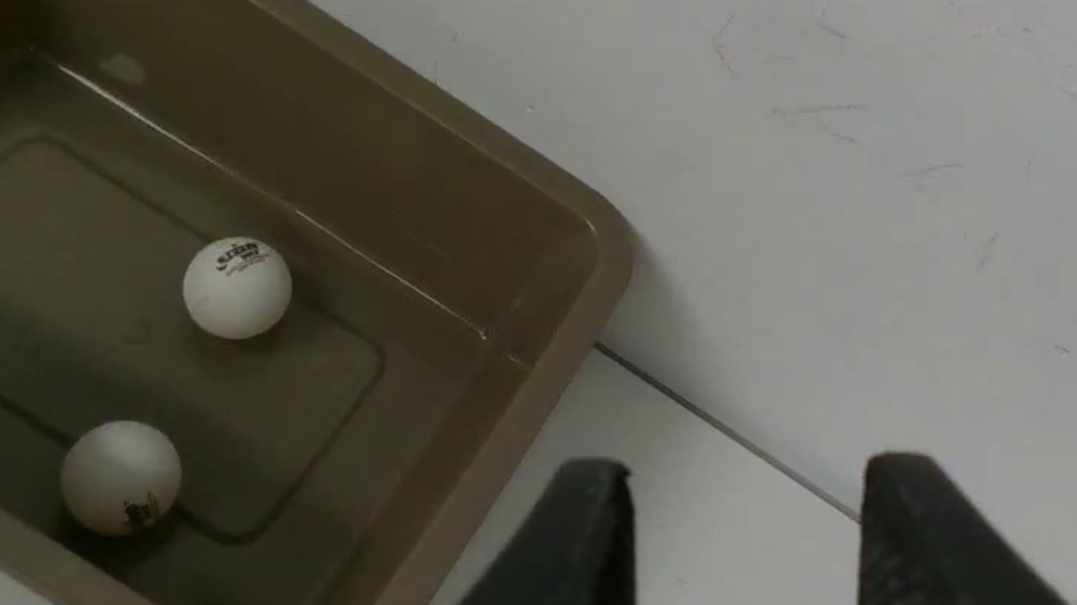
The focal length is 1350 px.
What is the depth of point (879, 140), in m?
0.444
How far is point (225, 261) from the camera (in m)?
0.511
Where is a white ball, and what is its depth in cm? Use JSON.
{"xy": [237, 283], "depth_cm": 50.9}
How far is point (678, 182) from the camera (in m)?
0.503
